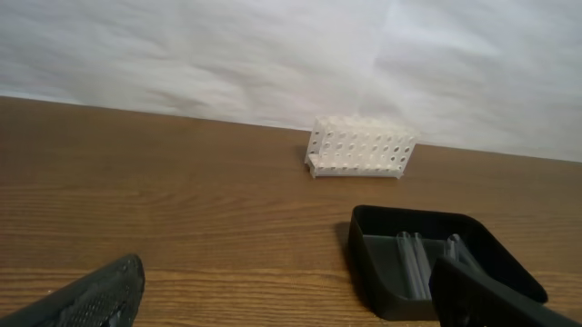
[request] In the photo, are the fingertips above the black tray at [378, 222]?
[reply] No.
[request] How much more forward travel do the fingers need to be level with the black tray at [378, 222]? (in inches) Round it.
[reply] The remaining forward travel before the fingers are even with the black tray at [378, 222] is 10 inches.
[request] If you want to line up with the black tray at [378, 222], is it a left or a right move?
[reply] Compared with the jaws, the black tray at [378, 222] is off to the right.
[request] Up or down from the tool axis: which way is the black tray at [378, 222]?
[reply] To aim directly at the black tray at [378, 222], the end effector must shift, in its own frame, down.
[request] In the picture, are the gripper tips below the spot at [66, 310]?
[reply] No.
